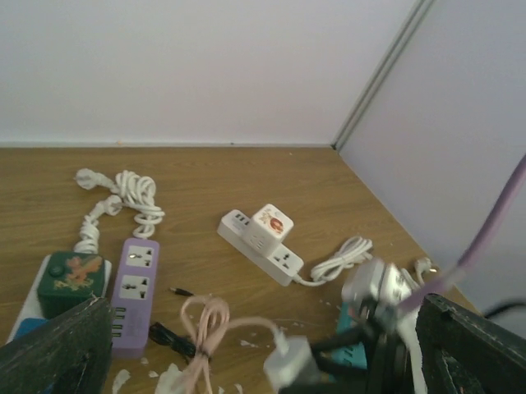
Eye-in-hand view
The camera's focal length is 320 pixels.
Setting something down next to the green adapter but not between the green adapter and the plug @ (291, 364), which side of the green adapter should it go, left or right?
=> left
Looking from the camera, on which side of the plug would you fail to find the green adapter, right or left?
=> right
Assuming the plug and the purple power strip were identical in real size, which would cover fewer pixels, the plug or the purple power strip?
=> the purple power strip
Scanning the photo from top to bottom, do you reach the green adapter after the plug?
=> no
Could the gripper sweep through the whole right half of the photo and hit the purple power strip?
=> no
For a time-of-flight sensor at the lens, would the purple power strip or the plug return its echo later? Answer the purple power strip or the plug.
=> the purple power strip
